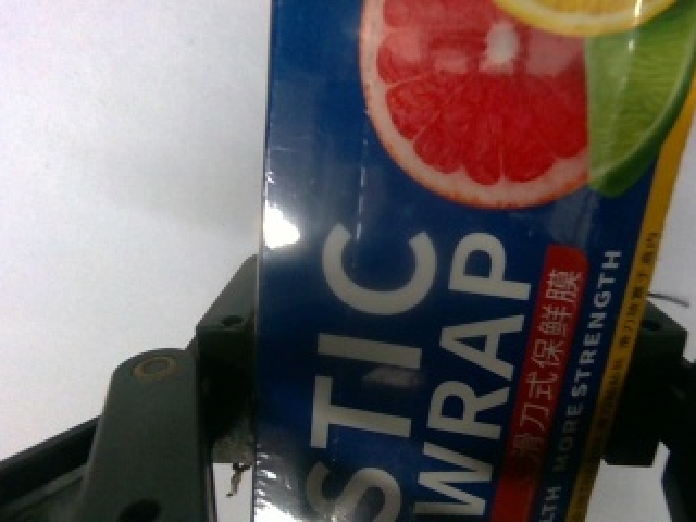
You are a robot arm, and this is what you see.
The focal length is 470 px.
Of the spot at (427, 475) and the spot at (122, 262), the one nearer the lens is the spot at (427, 475).
Of the spot at (616, 349) and the spot at (42, 303), the one in front from the camera's view is the spot at (616, 349).
Of the spot at (48, 370) and the spot at (33, 105), the one in front from the camera's view is the spot at (33, 105).
Straight-line distance, the spot at (616, 349) to the spot at (33, 105): 13.1 cm.
Between the spot at (427, 475) and the spot at (48, 370), the distance is 11.6 cm.
The camera sees the spot at (131, 109) at a depth of 11.3 cm.
